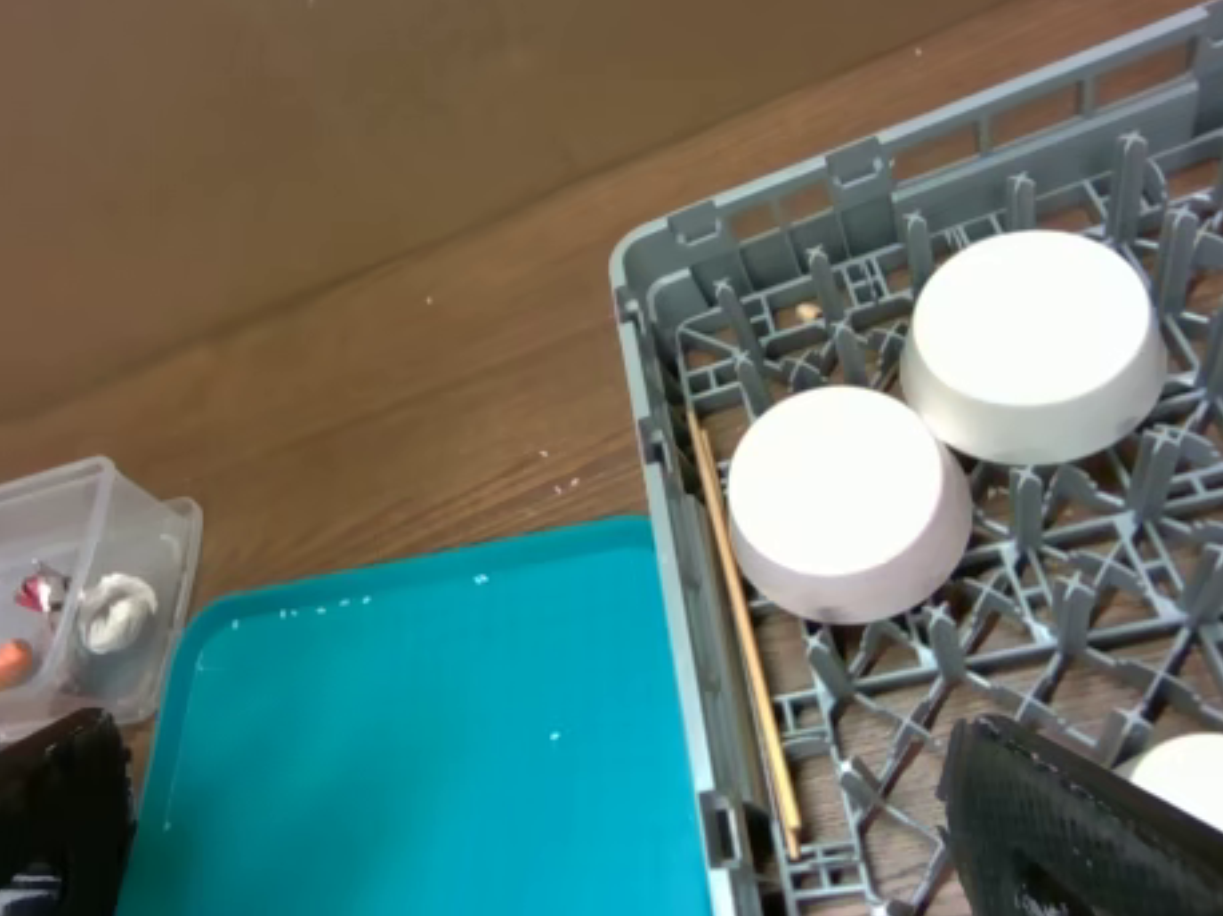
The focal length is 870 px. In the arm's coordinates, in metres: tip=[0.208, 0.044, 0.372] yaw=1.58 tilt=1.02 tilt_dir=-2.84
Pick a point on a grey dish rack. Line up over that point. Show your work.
Grey dish rack: at (1165, 604)
Where the gripper would land: (890, 900)
Error right in the picture ~ 0.141 m
Error up in the picture ~ 0.116 m
Picture right, in the arm's axes = (cos(yaw), sin(yaw)) = (cos(1.58), sin(1.58)) = (-0.009, 1.000)
Picture up, in the arm's axes = (-sin(yaw), cos(yaw)) = (-1.000, -0.009)
Move = error right * picture right + error up * picture up = 0.141 * (-0.009, 1.000) + 0.116 * (-1.000, -0.009) = (-0.117, 0.140) m
New position = tip + move = (0.208, 0.044) + (-0.117, 0.140) = (0.091, 0.184) m
Distance to move = sqrt((-0.117)**2 + 0.140**2) = 0.182 m
Lined up before moving (within 0.02 m)? 0.182 >= 0.02, so no
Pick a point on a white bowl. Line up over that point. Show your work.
White bowl: at (1034, 361)
Where the gripper would land: (890, 900)
Error right in the picture ~ 0.110 m
Error up in the picture ~ 0.212 m
Picture right, in the arm's axes = (cos(yaw), sin(yaw)) = (cos(1.58), sin(1.58)) = (-0.009, 1.000)
Picture up, in the arm's axes = (-sin(yaw), cos(yaw)) = (-1.000, -0.009)
Move = error right * picture right + error up * picture up = 0.110 * (-0.009, 1.000) + 0.212 * (-1.000, -0.009) = (-0.213, 0.108) m
New position = tip + move = (0.208, 0.044) + (-0.213, 0.108) = (-0.005, 0.152) m
Distance to move = sqrt((-0.213)**2 + 0.108**2) = 0.239 m
Lined up before moving (within 0.02 m)? 0.239 >= 0.02, so no
